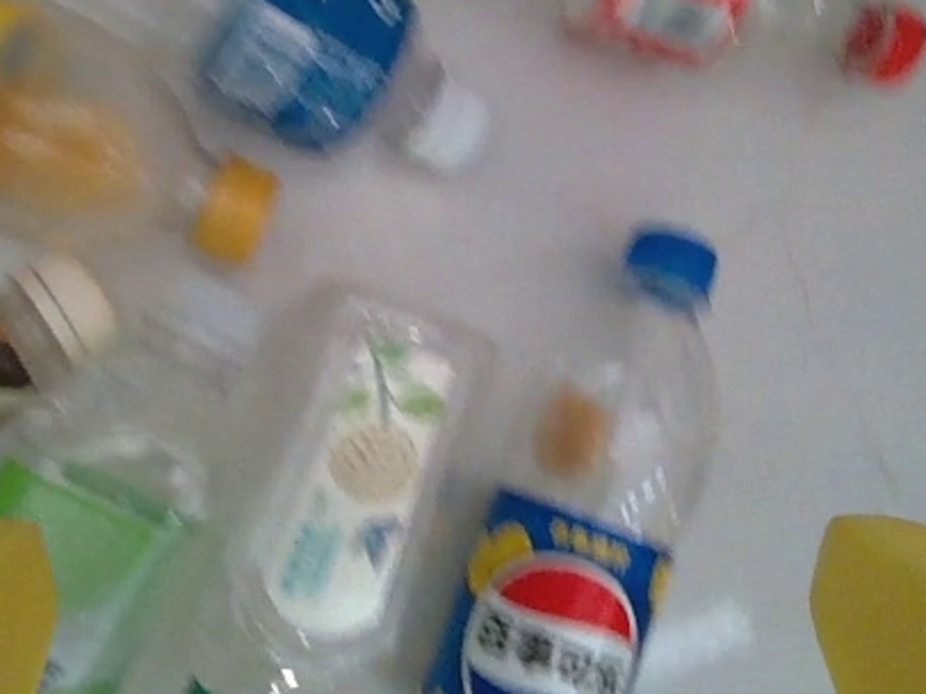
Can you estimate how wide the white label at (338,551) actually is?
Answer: About 1.2 inches
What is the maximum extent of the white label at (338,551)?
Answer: About 3.1 inches
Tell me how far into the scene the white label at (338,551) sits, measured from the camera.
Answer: About 9.1 inches
